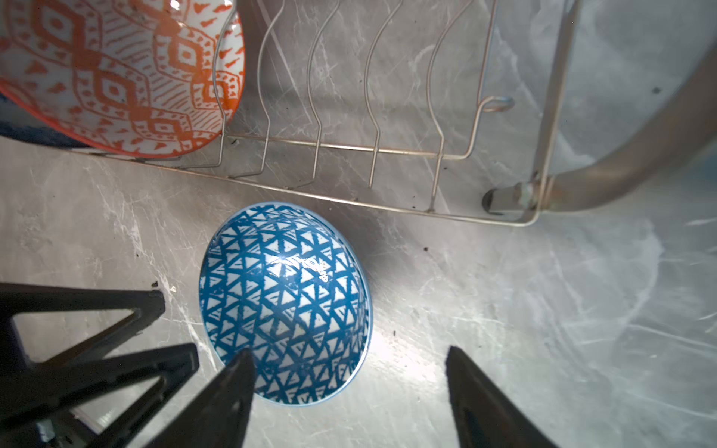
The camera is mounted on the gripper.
Between the point at <113, 174> and the blue-white triangle bowl at <284, 303>, the one that comes first in depth is the blue-white triangle bowl at <284, 303>.
The vector from the blue-white triangle bowl at <284, 303> to the orange-white geometric bowl at <116, 77> has a length of 16.8 cm.
As the crow flies, the point at <113, 174> to the point at <366, 174> is 27.0 cm.
Seen from the camera, the orange-white geometric bowl at <116, 77> lies at a depth of 14.4 cm.
The point at <195, 25> has a depth from the camera of 15.9 cm.
